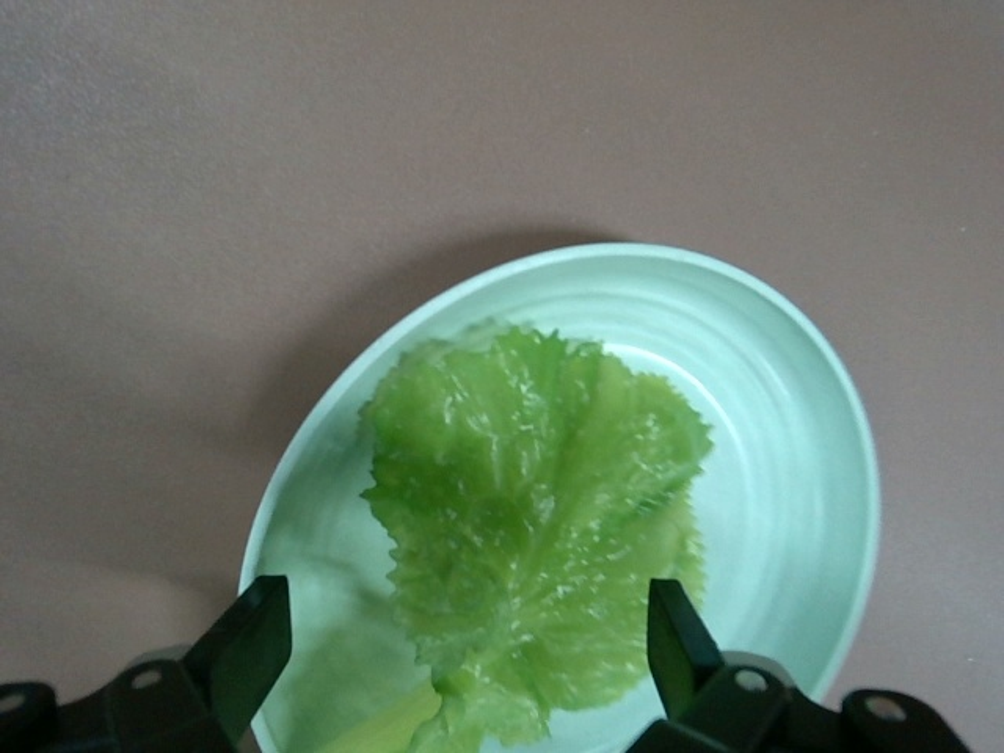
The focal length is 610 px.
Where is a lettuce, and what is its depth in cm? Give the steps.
Pixel: (538, 463)
Edges: (512, 326), (578, 708)
Size in pixels = sqrt((578 - 512)^2 + (708 - 326)^2) = 388 px
True size ≈ 11.2 cm
Distance from the camera = focal length * true size / size in pixels = 610 * 11.2 / 388 = 17.6 cm
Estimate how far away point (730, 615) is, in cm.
21.2
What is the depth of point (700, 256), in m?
0.157
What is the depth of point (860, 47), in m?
0.198
